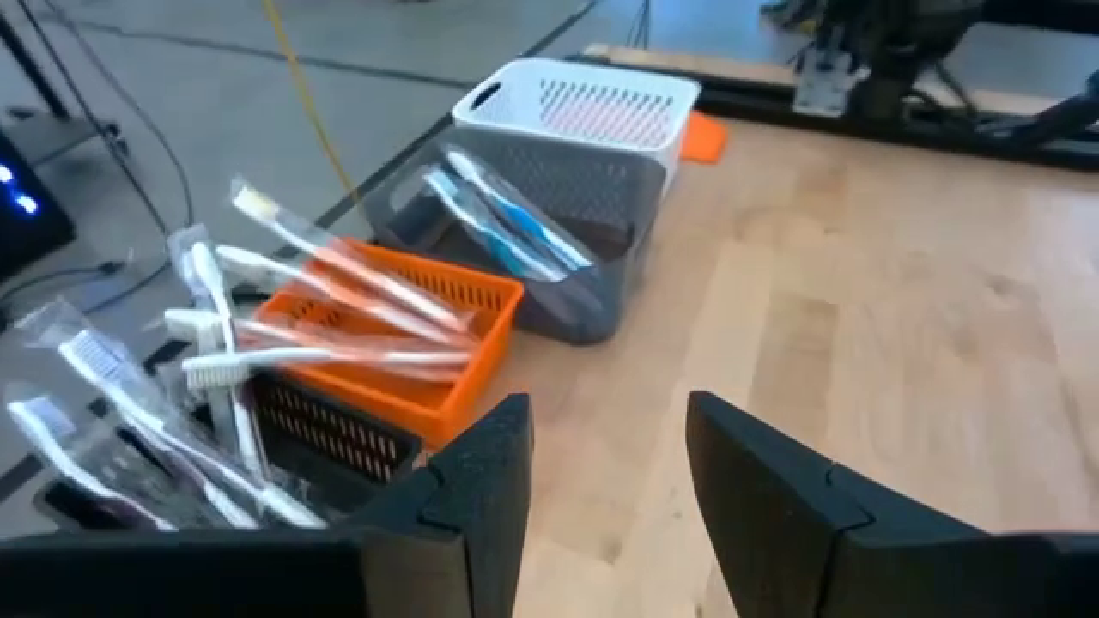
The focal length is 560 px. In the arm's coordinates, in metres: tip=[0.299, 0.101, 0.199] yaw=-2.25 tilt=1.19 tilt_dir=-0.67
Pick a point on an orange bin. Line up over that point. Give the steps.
Orange bin: pixel (371, 335)
Where the gripper would land: below the image
Error right in the image ≈ -0.132 m
Error up in the image ≈ 0.188 m
Image right, in the arm's axes = (cos(yaw), sin(yaw)) = (cos(-2.25), sin(-2.25)) = (-0.628, -0.778)
Image up, in the arm's axes = (-sin(yaw), cos(yaw)) = (0.778, -0.628)
Move = error right × image right + error up × image up = -0.132 × (-0.628, -0.778) + 0.188 × (0.778, -0.628) = (0.229, -0.015) m
Goal = tip + move = (0.299, 0.101) + (0.229, -0.015) = (0.528, 0.086) m
Distance to move = √(0.229² + (-0.015)²) = 0.229 m
Lined up before the move (within 0.02 m)? 0.229 ≥ 0.02, so no
